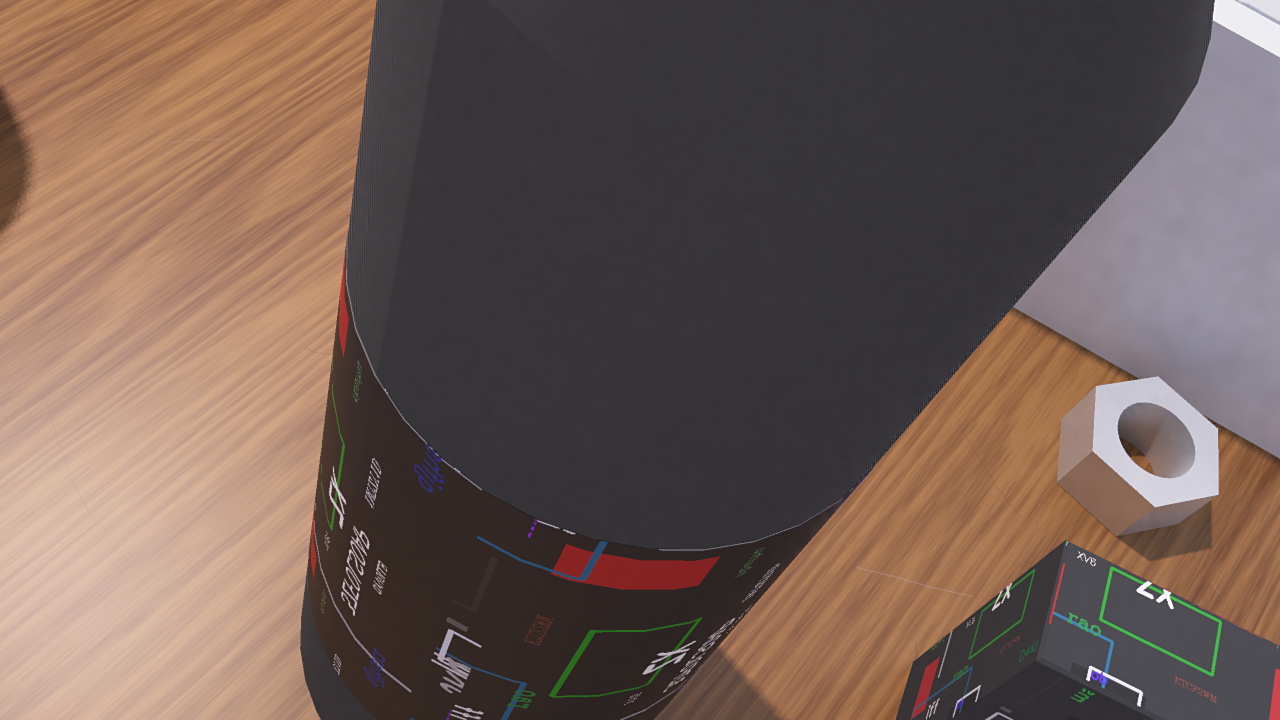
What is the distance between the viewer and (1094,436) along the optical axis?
1.274ft

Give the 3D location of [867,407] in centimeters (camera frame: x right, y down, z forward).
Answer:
(2.6, 0.5, 16.0)

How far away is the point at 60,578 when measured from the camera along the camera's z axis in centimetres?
31.9

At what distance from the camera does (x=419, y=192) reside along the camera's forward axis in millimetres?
153

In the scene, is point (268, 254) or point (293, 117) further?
point (293, 117)

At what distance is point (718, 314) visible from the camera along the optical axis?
5.45 inches

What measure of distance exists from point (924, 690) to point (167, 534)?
186mm

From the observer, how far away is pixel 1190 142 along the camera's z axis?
362 mm

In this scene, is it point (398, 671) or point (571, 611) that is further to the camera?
point (398, 671)

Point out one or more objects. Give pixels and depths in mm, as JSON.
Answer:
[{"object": "nut", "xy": [1157, 437], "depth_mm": 409}]

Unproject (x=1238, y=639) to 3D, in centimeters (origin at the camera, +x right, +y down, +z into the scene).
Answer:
(12.6, 5.9, 29.2)

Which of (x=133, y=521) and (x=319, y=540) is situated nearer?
(x=319, y=540)

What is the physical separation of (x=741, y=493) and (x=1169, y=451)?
27.3 centimetres

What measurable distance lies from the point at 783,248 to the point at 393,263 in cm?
5.8

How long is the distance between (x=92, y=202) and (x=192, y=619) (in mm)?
121

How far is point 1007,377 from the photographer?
0.418m

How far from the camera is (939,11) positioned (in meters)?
0.114

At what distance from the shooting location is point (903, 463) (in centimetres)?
39.3
